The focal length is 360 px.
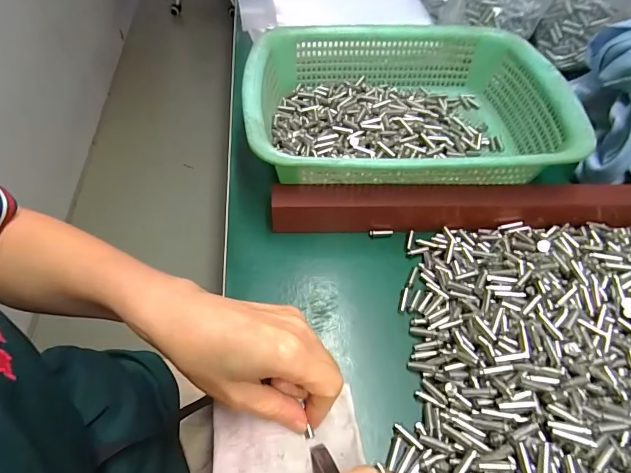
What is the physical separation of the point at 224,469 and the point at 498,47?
0.475 m

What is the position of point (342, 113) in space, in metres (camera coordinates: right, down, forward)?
(0.029, -0.129, 0.379)

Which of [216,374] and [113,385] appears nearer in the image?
[216,374]

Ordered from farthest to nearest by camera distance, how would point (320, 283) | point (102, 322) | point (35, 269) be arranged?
point (102, 322) → point (320, 283) → point (35, 269)

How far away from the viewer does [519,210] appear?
0.326 meters

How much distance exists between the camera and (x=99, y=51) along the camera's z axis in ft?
4.460

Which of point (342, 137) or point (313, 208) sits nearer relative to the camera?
point (313, 208)

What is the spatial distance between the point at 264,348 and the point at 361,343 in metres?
0.288

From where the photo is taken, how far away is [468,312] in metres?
0.275

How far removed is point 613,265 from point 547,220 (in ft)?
0.239

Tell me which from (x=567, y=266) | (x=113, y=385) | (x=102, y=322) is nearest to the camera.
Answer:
(x=567, y=266)

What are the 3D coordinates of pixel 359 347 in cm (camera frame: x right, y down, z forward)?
(5.7, 14.3, 46.6)

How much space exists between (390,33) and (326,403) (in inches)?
15.22

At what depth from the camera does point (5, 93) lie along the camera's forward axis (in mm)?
1549

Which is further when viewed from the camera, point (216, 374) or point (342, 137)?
point (342, 137)

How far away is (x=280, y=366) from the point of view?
0.656 ft

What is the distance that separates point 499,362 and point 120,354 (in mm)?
397

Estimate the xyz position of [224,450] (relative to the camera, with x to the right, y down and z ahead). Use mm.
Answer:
(-56, 132, 224)

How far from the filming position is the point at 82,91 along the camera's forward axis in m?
1.442

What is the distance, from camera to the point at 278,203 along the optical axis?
300mm

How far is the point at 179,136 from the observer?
73.80 inches

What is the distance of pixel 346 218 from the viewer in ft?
1.030

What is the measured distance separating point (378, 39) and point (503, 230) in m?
0.254
